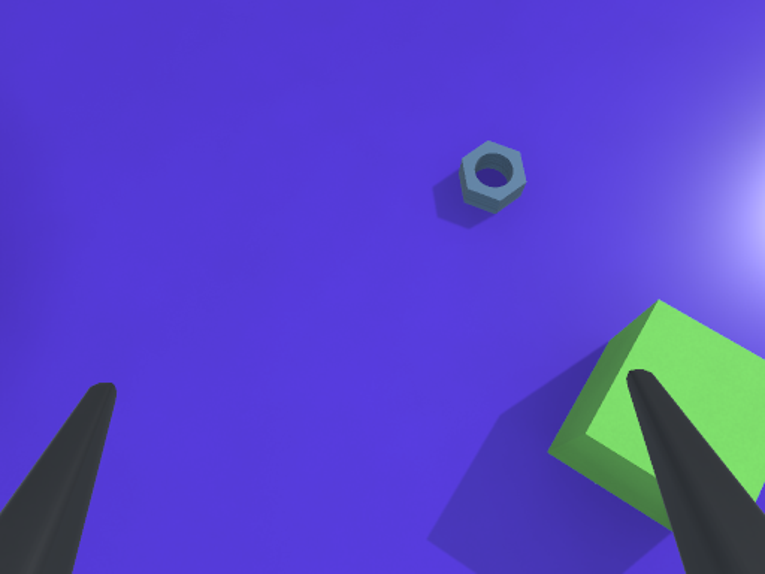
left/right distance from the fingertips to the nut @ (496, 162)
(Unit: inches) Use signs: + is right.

+1.7

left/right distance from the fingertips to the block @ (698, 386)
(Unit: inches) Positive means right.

+3.2

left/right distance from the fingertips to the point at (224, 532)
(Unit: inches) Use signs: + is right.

-1.7

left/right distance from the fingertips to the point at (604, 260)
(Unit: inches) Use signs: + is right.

+3.0

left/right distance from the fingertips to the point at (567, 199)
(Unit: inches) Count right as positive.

+2.6

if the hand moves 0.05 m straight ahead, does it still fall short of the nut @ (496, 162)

yes

